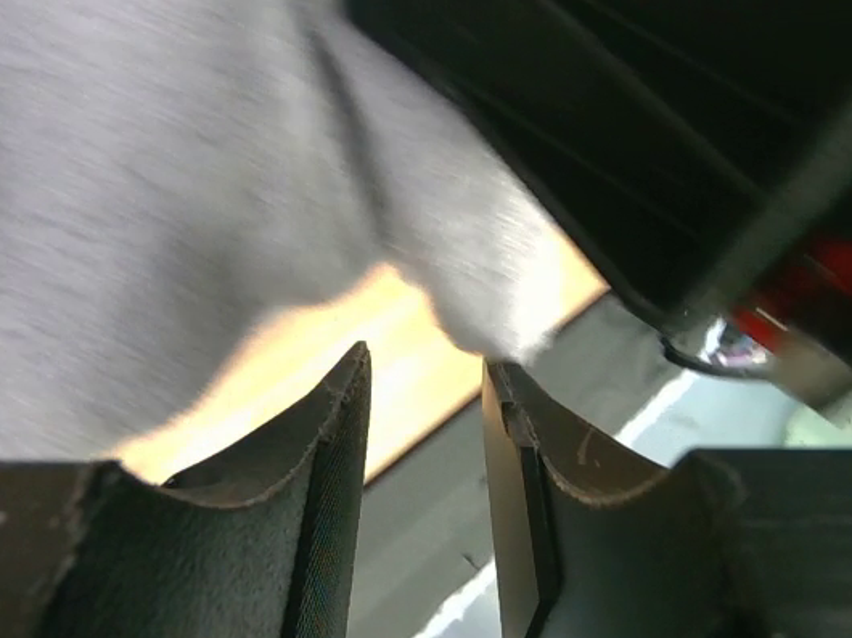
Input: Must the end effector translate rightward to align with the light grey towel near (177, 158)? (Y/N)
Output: N.
